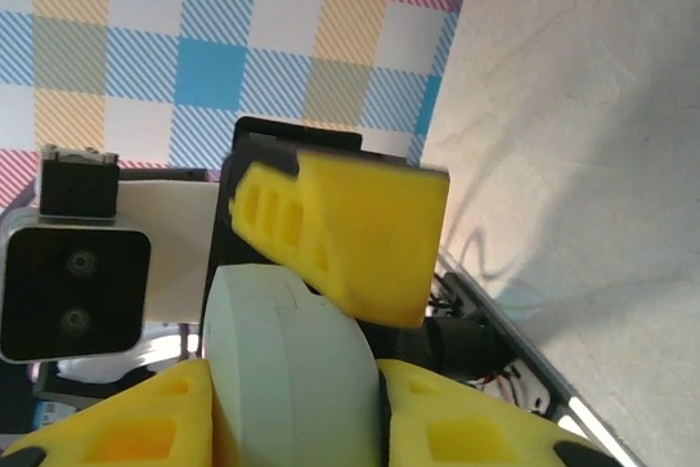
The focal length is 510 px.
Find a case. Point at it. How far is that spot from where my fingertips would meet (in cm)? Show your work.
Where the fingertips would meet: pixel (296, 390), depth ≈ 9.3 cm
Case: pixel (290, 390), depth ≈ 7.5 cm
Forward = object depth − fingertip depth = 7.5 − 9.3 = -1.8 cm
Right of the fingertips ≈ -0.1 cm
Down from the fingertips ≈ -0.7 cm
Distance = √(forward² + right² + down²) = √((-1.8)² + (-0.1)² + (-0.7)²) = 1.9 cm
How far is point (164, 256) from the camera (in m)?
0.17
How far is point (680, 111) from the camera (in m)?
0.34
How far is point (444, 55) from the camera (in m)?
0.71
